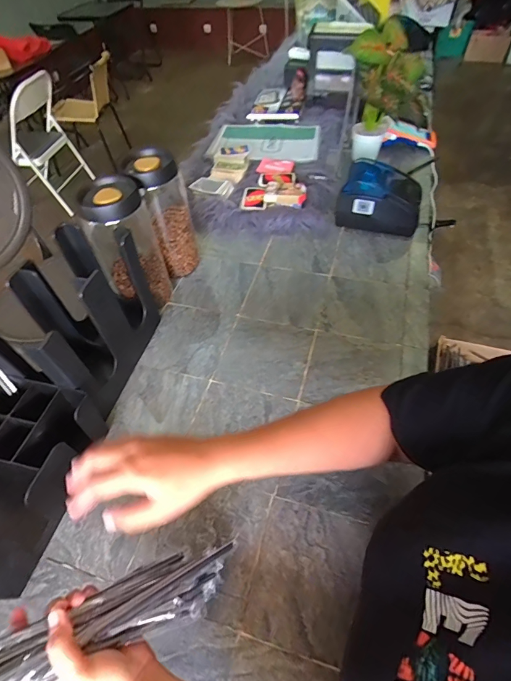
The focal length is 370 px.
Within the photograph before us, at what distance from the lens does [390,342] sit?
0.65 metres

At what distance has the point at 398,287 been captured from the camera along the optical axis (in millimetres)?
723

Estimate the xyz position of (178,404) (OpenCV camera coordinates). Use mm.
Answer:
(-124, 104, 589)

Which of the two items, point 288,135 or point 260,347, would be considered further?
point 288,135

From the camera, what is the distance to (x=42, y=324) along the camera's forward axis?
1.860ft

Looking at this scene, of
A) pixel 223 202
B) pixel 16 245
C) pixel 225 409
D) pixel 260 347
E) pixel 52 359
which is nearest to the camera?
pixel 52 359

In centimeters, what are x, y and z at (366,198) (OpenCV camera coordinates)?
(23.9, -30.8, 79.2)

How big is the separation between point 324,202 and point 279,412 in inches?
22.75

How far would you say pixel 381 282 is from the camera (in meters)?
0.73

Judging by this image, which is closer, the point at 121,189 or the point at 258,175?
the point at 121,189

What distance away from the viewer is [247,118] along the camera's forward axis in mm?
1214

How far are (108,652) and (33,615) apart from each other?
0.18 metres

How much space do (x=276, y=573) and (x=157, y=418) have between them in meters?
0.27

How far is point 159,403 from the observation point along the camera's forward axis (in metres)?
0.59

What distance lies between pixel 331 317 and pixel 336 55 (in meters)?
0.92

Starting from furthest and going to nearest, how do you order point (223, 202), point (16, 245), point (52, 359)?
point (16, 245)
point (223, 202)
point (52, 359)

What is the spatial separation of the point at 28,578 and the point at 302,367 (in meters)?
0.47

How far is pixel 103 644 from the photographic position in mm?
318

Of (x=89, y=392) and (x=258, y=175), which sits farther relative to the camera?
(x=258, y=175)

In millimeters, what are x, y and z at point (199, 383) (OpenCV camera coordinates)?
(-94, 73, 612)

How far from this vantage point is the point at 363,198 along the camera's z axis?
0.79m

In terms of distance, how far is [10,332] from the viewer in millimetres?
1016

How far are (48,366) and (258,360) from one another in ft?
1.04
